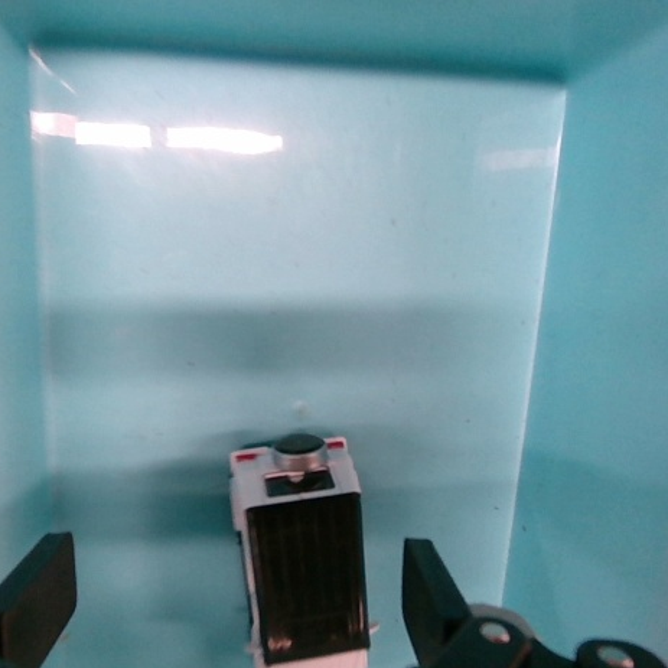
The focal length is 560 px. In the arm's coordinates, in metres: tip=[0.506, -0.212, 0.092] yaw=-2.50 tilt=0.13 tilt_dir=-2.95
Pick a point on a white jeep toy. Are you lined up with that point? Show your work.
White jeep toy: at (299, 564)
Going straight down, the gripper lands at: (234, 471)
Error right in the image ≈ 0.022 m
Error up in the image ≈ -0.029 m
Image right, in the arm's axes = (cos(yaw), sin(yaw)) = (cos(-2.50), sin(-2.50)) = (-0.801, -0.598)
Image up, in the arm's axes = (-sin(yaw), cos(yaw)) = (0.598, -0.801)
Move = error right × image right + error up × image up = 0.022 × (-0.801, -0.598) + (-0.029) × (0.598, -0.801) = (-0.035, 0.010) m
New position = tip + move = (0.506, -0.212) + (-0.035, 0.010) = (0.471, -0.202) m
Length of the move = √((-0.035)² + 0.010²) = 0.036 m
Lined up (within 0.02 m)? 0.036 ≥ 0.02, so no
